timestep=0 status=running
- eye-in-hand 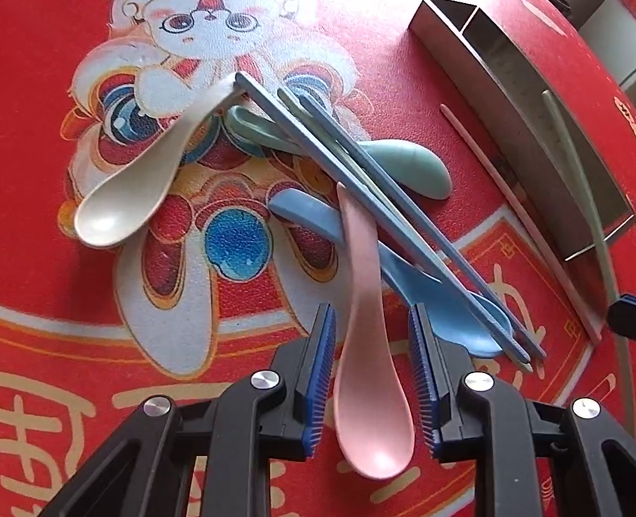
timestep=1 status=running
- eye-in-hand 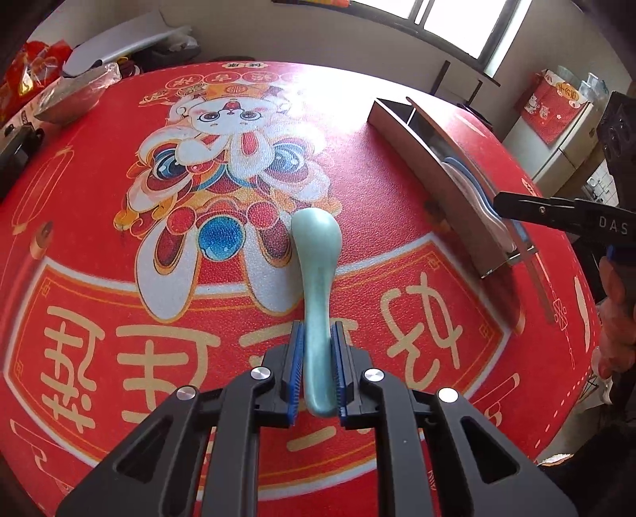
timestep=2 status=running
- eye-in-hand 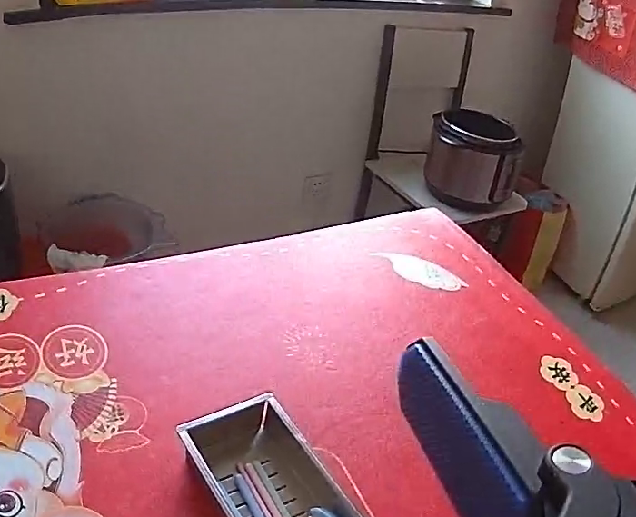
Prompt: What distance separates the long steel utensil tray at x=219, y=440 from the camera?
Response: about 50.2 cm

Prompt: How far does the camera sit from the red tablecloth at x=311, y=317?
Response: about 67.4 cm

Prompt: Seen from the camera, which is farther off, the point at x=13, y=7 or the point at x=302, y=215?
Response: the point at x=302, y=215

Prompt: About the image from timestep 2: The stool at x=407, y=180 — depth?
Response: about 166.6 cm

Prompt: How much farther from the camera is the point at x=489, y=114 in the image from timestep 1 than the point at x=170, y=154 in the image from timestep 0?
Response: 107.6 cm

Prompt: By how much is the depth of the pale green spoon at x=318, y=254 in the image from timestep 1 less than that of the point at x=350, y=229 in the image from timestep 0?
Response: 2.4 cm

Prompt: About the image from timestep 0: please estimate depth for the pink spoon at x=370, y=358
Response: about 15.8 cm

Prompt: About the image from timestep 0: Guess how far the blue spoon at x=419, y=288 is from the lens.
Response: about 18.3 cm

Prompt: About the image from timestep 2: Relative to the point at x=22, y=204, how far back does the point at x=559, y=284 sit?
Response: about 79.7 cm

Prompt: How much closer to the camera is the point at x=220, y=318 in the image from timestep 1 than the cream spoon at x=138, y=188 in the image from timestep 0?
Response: 2.5 cm

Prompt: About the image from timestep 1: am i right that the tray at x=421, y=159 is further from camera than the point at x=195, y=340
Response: yes

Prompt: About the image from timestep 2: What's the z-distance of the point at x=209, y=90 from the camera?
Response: about 135.6 cm

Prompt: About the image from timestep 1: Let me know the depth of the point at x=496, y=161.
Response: about 40.0 cm

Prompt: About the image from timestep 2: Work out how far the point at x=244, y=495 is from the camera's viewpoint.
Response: about 46.3 cm

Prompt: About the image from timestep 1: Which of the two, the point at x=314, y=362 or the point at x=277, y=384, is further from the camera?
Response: the point at x=314, y=362

